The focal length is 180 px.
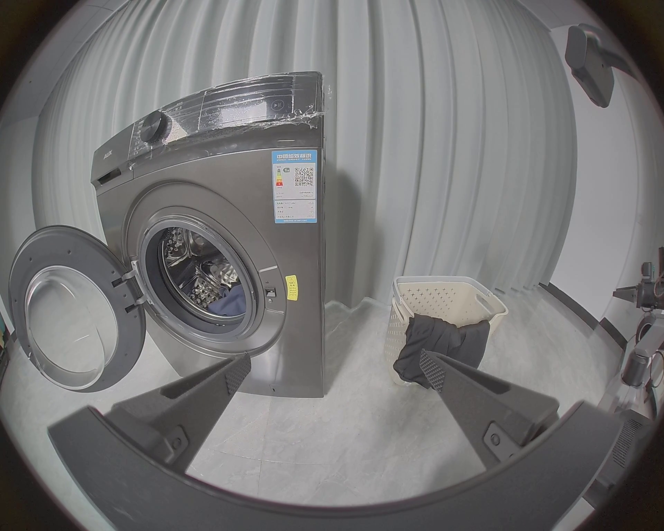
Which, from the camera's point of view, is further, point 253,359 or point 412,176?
point 412,176

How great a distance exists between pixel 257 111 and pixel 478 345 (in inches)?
29.73

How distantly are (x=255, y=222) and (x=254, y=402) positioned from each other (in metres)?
0.622

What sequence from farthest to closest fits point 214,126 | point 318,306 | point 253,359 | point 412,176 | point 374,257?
1. point 374,257
2. point 412,176
3. point 253,359
4. point 318,306
5. point 214,126

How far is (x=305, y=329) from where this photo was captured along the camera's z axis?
0.375 m

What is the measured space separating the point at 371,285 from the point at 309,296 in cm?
75.6

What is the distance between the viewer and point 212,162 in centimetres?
22.5

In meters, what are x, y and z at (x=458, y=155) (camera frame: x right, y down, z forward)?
(0.659, -0.568, 0.715)

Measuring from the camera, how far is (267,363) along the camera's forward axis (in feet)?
1.419

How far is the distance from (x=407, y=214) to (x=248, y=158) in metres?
0.734

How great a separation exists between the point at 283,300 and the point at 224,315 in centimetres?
27.0

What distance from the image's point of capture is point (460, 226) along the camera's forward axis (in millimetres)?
838

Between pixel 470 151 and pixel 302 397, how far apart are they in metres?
1.318

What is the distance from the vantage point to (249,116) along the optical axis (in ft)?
0.636

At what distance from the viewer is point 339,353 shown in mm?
733

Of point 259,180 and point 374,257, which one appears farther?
point 374,257

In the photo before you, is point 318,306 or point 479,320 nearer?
point 318,306

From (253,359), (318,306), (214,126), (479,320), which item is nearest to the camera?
(214,126)

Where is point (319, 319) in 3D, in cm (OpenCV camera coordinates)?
(-2.5, 11.3, 36.4)

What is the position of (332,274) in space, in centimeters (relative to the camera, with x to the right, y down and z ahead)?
(0.6, 4.9, 96.6)

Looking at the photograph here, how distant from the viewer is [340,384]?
59.6 cm

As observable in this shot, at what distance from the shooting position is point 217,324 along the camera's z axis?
450 mm

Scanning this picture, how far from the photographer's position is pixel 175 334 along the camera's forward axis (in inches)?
16.00
